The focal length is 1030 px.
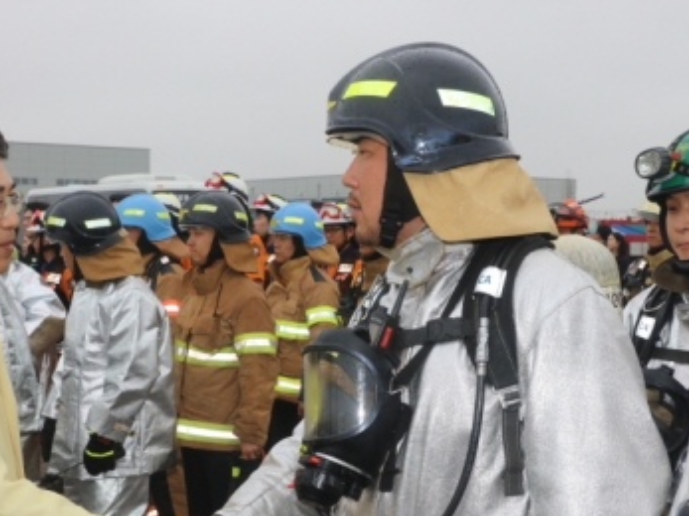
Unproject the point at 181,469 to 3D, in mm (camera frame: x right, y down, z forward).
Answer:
(-1095, 1421, 6879)

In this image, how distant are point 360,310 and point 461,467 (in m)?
0.73

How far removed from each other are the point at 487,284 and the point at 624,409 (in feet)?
1.39

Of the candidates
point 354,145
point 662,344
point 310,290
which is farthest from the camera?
point 310,290

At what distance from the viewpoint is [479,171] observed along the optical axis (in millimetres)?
2667

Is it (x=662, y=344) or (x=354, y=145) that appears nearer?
(x=354, y=145)

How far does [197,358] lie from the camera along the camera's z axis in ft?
21.0

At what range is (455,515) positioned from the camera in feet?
7.74

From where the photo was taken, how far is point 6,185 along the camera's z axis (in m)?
3.15

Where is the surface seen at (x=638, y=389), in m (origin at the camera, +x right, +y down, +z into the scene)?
(0.67, 0.30, 2.34)

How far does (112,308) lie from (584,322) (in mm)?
3819

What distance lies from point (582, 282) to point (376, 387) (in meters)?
0.54

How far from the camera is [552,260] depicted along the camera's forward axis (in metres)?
2.50

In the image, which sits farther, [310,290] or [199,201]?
[310,290]

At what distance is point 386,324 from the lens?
8.74 ft

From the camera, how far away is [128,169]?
162 feet

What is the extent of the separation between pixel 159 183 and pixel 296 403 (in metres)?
18.3

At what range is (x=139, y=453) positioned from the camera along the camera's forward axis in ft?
18.5

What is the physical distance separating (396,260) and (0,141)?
1296 mm

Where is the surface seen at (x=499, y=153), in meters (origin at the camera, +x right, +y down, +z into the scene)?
(0.40, -0.27, 2.71)

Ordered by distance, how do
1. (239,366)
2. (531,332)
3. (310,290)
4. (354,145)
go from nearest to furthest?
1. (531,332)
2. (354,145)
3. (239,366)
4. (310,290)

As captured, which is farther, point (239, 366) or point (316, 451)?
point (239, 366)

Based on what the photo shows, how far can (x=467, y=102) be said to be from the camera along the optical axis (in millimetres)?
2755
